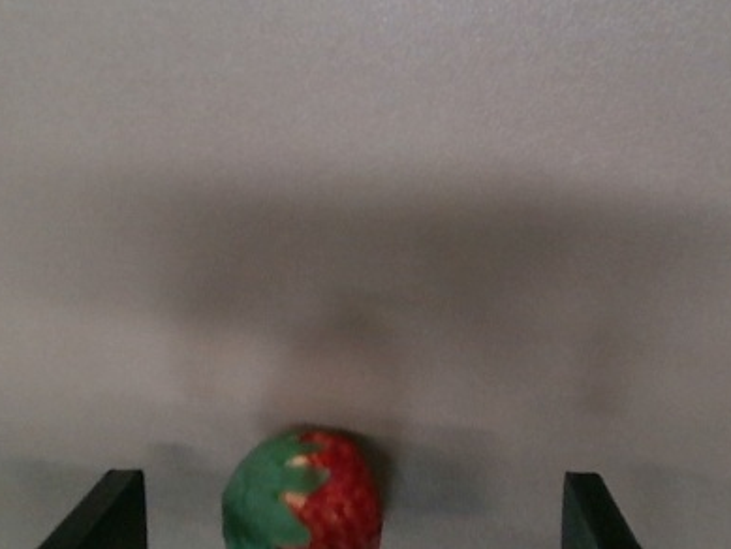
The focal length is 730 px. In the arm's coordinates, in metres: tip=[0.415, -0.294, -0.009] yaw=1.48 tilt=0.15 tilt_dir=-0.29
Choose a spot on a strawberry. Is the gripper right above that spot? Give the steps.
Strawberry: pixel (301, 499)
Where the gripper would land: (354, 490)
Error right in the image ≈ -0.008 m
Error up in the image ≈ 0.013 m
Image right, in the arm's axes = (cos(yaw), sin(yaw)) = (cos(1.48), sin(1.48)) = (0.091, 0.996)
Image up, in the arm's axes = (-sin(yaw), cos(yaw)) = (-0.996, 0.091)
Move = error right × image right + error up × image up = -0.008 × (0.091, 0.996) + 0.013 × (-0.996, 0.091) = (-0.014, -0.007) m
Target = tip + move = (0.415, -0.294) + (-0.014, -0.007) = (0.401, -0.301) m
Length of the move = √((-0.014)² + (-0.007)²) = 0.016 m
Lined up (within 0.02 m)? 0.016 < 0.02, so yes
